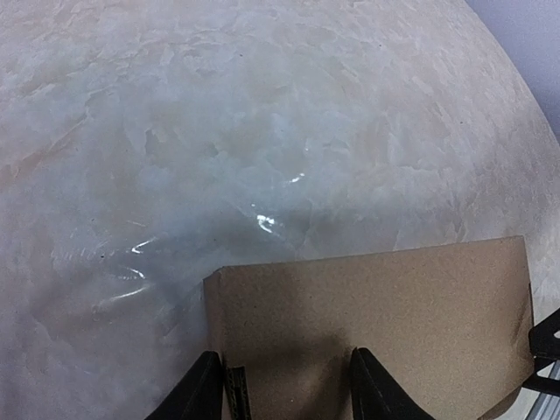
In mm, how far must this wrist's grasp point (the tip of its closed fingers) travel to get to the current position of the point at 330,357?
15

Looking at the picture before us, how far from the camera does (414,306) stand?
11.0cm

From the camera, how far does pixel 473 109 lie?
0.258 m

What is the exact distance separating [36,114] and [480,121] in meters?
0.363

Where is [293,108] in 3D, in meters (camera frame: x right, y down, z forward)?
(0.008, -0.062, 0.182)

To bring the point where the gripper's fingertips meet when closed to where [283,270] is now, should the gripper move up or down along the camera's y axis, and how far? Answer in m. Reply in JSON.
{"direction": "up", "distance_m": 0.031}

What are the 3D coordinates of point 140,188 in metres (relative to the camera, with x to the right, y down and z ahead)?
(-0.068, -0.011, 0.140)

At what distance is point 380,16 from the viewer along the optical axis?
9.85 inches

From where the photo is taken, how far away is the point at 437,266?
0.392 feet

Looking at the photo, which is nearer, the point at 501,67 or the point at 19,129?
the point at 19,129

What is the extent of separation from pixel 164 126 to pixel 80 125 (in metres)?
0.047

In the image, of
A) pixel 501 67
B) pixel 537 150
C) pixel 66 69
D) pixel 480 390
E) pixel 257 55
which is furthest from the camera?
pixel 501 67

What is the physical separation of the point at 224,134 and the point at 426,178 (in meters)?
0.142

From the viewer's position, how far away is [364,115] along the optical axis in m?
0.200

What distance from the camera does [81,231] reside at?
4.92 inches

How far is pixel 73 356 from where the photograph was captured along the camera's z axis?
10.8 cm

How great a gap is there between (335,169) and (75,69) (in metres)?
0.169

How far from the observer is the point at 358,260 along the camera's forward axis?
0.355 feet

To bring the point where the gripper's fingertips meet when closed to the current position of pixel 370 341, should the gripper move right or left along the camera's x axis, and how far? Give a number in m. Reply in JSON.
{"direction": "right", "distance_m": 0.031}

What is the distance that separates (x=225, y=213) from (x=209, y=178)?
20 millimetres

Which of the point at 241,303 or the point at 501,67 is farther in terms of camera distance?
the point at 501,67

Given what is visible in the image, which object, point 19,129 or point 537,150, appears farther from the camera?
point 537,150

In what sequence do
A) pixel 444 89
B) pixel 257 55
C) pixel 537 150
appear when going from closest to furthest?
1. pixel 257 55
2. pixel 444 89
3. pixel 537 150

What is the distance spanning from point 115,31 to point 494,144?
0.341 metres

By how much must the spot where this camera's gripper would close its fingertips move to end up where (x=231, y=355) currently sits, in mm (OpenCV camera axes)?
(-16, -7, -8)

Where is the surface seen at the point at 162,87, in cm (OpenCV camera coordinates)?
(-6.7, -7.0, 15.8)

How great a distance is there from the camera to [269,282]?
97mm
